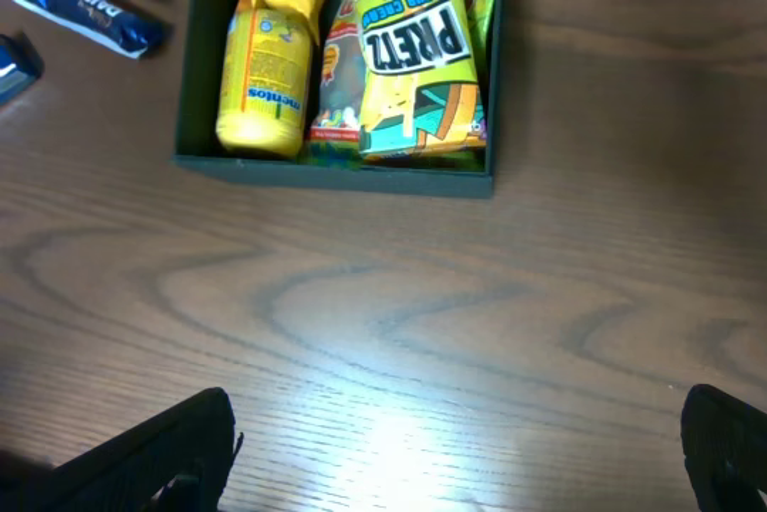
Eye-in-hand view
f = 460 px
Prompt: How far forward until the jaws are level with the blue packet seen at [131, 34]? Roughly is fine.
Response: Approximately 0.31m

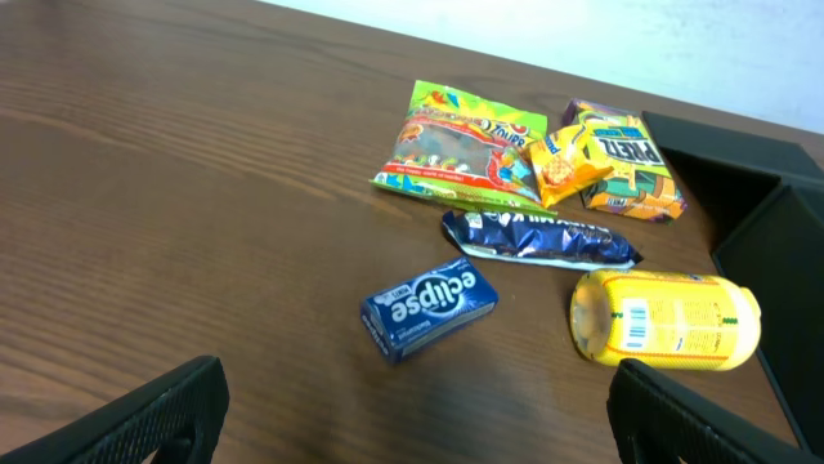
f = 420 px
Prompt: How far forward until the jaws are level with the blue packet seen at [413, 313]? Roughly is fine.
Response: Approximately 0.13m

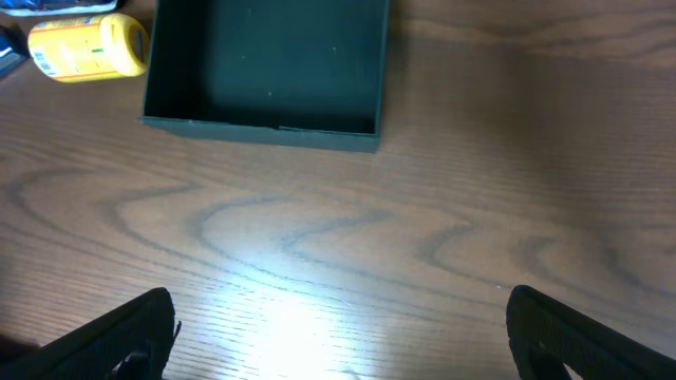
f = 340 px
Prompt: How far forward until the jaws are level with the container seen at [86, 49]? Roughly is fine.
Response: Approximately 0.26m

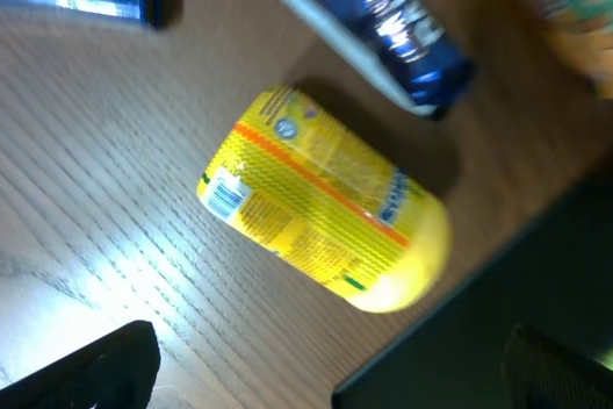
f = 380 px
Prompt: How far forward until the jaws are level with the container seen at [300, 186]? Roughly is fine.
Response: Approximately 0.05m

